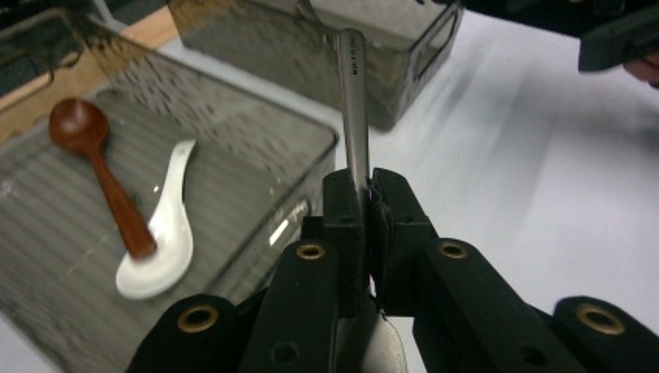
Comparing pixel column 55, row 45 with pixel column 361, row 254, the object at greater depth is pixel column 55, row 45.
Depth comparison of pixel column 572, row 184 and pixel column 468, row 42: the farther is pixel column 468, row 42.
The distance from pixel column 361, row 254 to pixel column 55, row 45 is 32.4 cm.
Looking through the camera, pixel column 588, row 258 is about 22.6 cm away.
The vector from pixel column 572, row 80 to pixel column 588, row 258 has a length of 20.5 cm.
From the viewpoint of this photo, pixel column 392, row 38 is 37.6 cm away.
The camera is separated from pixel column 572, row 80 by 33.8 cm.
